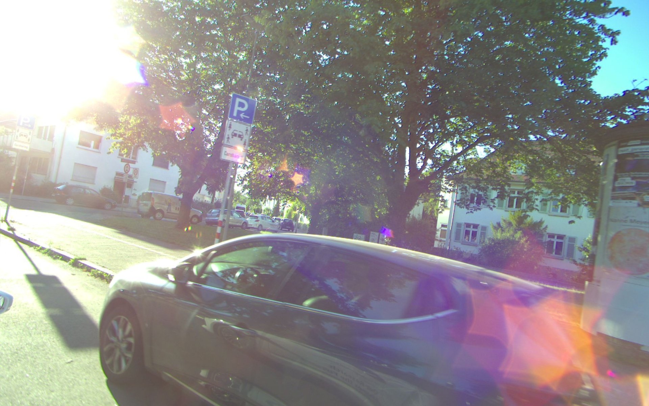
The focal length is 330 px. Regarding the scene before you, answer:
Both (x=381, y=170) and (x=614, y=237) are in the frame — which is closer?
(x=614, y=237)

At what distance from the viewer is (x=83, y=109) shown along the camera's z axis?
38.6 feet

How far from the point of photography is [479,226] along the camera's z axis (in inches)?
1186

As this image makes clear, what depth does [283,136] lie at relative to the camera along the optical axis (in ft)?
34.8

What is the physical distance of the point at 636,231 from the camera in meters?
5.85

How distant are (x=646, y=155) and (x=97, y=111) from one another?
1718 cm

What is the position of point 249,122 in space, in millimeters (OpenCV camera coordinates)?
(-1298, -1459, 5650)

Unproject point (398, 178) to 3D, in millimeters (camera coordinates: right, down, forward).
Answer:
(2353, -1048, 10879)

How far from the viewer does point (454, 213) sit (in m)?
31.5

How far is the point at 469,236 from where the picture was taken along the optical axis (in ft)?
115

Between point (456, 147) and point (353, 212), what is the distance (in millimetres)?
20069

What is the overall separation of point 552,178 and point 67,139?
34124mm

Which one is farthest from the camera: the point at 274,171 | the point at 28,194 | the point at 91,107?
the point at 28,194

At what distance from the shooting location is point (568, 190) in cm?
1154

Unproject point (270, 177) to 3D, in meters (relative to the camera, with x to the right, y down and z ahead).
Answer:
(-3.57, -2.14, 21.31)

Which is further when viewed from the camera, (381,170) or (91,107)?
(91,107)

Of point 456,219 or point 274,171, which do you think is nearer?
point 274,171

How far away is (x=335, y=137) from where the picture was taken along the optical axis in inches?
419

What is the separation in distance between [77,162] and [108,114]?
21500mm

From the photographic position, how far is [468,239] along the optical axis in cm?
3323

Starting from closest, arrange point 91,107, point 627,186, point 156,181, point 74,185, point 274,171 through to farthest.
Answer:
point 627,186 < point 91,107 < point 274,171 < point 74,185 < point 156,181

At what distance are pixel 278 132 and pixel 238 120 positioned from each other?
514cm

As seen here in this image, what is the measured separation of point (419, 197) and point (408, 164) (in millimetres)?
1237
